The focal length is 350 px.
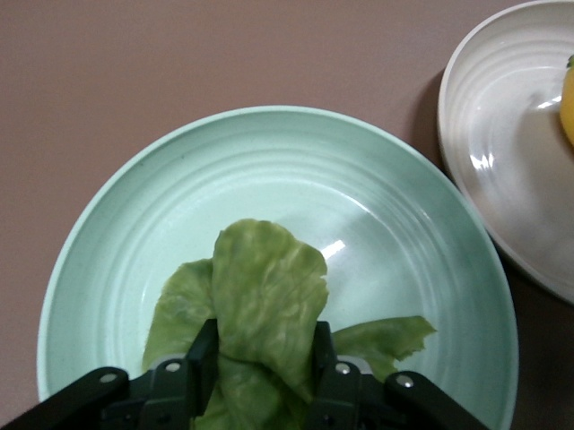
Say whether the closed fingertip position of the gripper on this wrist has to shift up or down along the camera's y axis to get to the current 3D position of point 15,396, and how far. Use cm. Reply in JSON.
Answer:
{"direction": "down", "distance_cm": 1.9}

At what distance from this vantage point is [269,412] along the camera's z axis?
0.13m

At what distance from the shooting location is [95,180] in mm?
191

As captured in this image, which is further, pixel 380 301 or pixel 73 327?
pixel 380 301

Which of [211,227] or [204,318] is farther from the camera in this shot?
[211,227]

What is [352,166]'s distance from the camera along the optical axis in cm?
18.9

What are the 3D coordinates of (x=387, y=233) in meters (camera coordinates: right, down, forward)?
(0.053, 0.008, 0.187)

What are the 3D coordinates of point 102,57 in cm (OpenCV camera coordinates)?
(-11.6, -10.0, 21.4)

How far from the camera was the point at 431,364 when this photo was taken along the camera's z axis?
0.545ft

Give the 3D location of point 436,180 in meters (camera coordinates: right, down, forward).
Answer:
(0.075, -0.020, 0.177)

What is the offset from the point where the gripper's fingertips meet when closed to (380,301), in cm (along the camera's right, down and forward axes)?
(5.7, -2.0, 1.4)

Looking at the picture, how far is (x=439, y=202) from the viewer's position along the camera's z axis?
177 mm

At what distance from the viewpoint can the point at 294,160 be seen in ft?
0.63

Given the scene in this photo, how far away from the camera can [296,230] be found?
0.19 m

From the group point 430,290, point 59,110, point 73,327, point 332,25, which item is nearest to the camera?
point 73,327

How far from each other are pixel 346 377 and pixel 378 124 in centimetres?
15.2

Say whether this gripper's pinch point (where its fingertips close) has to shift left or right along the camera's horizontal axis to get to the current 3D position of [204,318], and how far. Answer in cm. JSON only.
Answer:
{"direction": "left", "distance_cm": 2.6}

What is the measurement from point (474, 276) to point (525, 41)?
0.542ft

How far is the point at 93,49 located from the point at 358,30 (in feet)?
0.56

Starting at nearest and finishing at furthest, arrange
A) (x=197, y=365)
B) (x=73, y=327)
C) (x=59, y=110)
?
(x=197, y=365), (x=73, y=327), (x=59, y=110)

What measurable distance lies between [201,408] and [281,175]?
11.8cm

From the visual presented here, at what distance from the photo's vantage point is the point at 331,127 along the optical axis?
18.5 centimetres

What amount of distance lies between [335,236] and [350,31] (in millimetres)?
142

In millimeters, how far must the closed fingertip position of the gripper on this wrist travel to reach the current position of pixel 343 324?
39

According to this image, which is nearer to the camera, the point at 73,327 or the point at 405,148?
the point at 73,327

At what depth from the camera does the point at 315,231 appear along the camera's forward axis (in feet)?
0.61

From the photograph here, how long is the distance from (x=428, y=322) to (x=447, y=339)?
0.01 m
